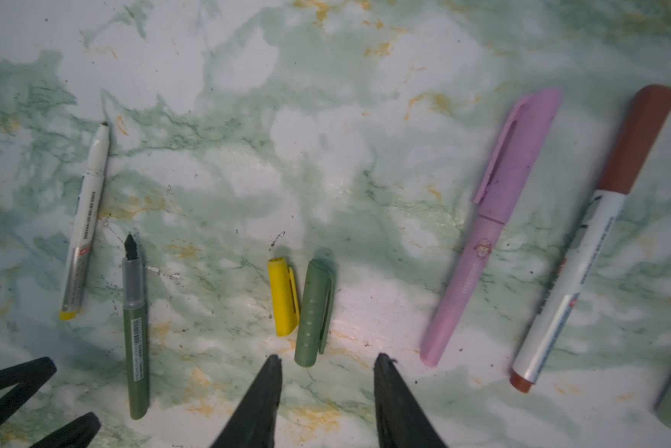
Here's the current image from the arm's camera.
<question>Suppose a tracker confused the two and placed the dark green pen seen at column 134, row 301 at the pink pen seen at column 527, row 126's location. In the image, is its error toward the left or right?</question>
<answer>Right.</answer>
<question>Measuring the white pen seen at column 86, row 213's sideways offset from the gripper along the camera's left-to-right axis, is it negative or positive?</question>
<answer>Negative.</answer>
<question>Relative to the gripper in the camera image, which side does the white pen seen at column 86, row 213 leave unoccupied, right or left?</question>
<answer>Right.</answer>
<question>Which border of the frame, left or right, lies nearest the dark green pen seen at column 134, row 301?</question>
<answer>Left.</answer>
<question>If this photo were flipped upside down, would the white pen seen at column 86, row 213 appear below the dark green pen seen at column 134, row 301?</question>
<answer>Yes.</answer>
<question>Were the yellow cap seen at column 286, row 313 swapped with the pink pen seen at column 527, row 126, would the yellow cap seen at column 286, row 313 move toward the right side of the frame?</question>
<answer>Yes.</answer>
